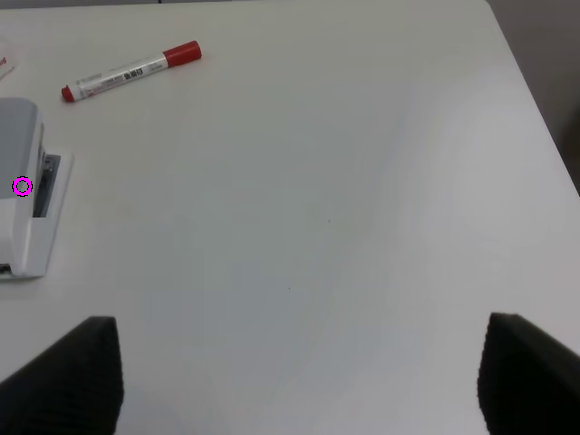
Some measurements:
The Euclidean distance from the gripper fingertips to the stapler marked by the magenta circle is 359mm.
